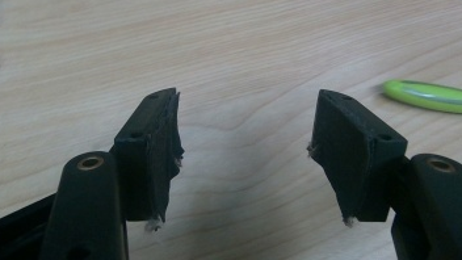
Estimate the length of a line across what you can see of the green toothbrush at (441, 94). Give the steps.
Physical size ≈ 1.2 cm
Edges: (439, 109), (443, 86)
Size in pixels = √((443 - 439)² + (109 - 86)²) = 23 px
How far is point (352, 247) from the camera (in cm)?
11.3
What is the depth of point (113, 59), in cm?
16.3
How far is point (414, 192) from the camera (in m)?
0.06
